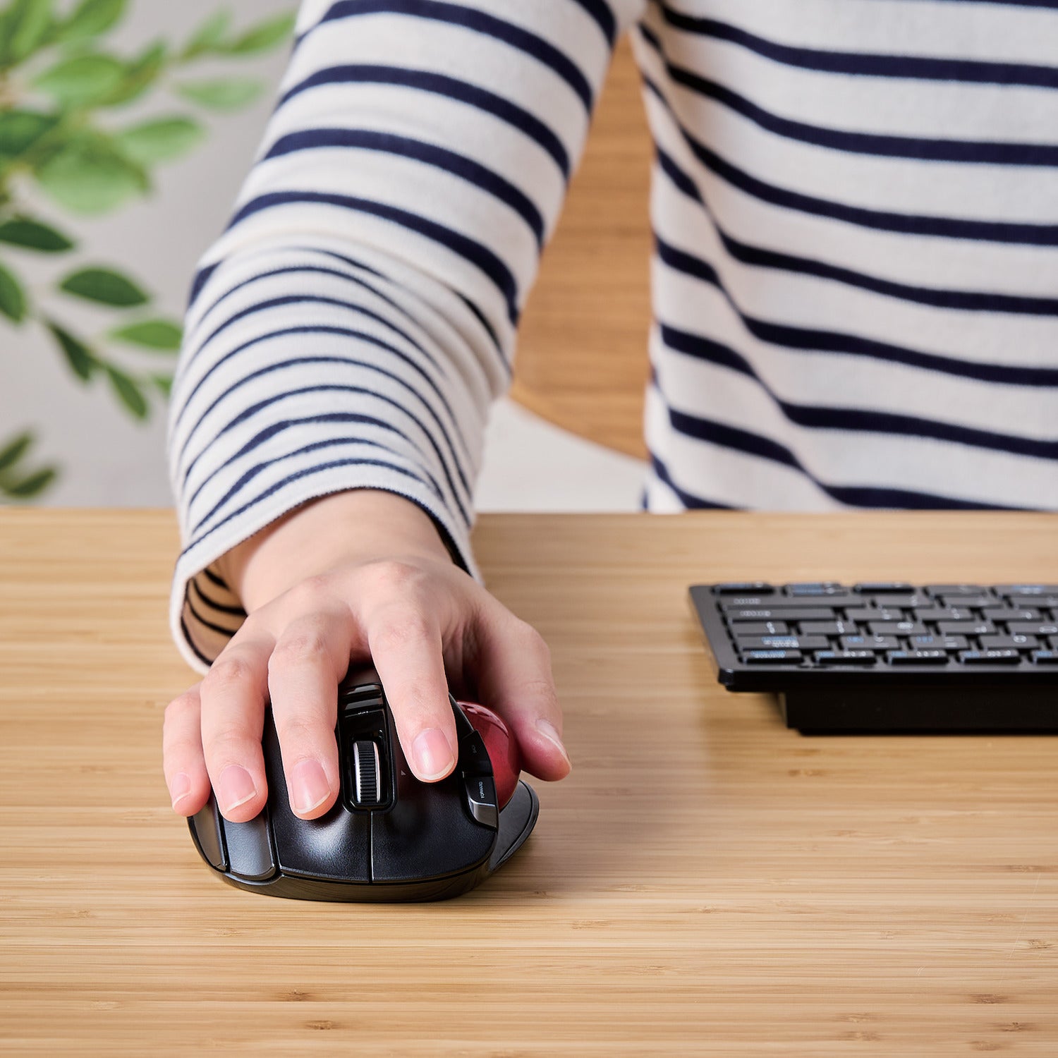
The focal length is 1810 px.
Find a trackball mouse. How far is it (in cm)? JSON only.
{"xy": [378, 816], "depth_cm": 47.2}
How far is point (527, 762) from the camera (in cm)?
51.0
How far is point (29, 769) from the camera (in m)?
0.53
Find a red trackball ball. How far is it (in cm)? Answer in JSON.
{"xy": [496, 748], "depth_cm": 50.2}
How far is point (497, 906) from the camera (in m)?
0.48
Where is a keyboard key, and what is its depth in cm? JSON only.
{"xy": [779, 615], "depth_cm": 59.4}
